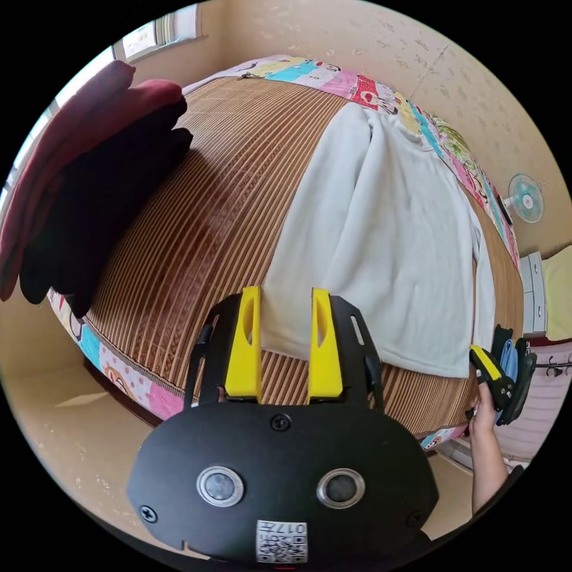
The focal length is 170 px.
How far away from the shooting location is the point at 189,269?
0.614 ft

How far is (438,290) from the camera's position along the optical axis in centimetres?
22.3

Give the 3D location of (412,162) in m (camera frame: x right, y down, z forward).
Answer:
(0.285, -0.297, 0.251)

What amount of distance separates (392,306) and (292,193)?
0.211 m

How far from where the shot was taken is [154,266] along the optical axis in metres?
0.181

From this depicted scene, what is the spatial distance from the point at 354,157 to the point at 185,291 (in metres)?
0.328

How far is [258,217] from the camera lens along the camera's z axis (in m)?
0.210

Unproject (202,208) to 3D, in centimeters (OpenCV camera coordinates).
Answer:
(-12.0, -11.8, 20.1)

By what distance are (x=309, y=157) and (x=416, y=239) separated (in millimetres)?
227

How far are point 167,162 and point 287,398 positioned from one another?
38.4 centimetres

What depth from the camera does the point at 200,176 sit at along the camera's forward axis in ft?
0.678

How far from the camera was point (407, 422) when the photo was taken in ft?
0.598

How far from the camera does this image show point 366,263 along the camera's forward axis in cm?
19.9

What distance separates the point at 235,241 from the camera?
0.656 feet

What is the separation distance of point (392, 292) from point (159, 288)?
30.7 cm

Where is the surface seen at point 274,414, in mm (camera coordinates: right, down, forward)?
(-5, 42, 48)

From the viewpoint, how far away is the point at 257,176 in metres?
0.217

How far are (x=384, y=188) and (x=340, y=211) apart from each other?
0.350ft
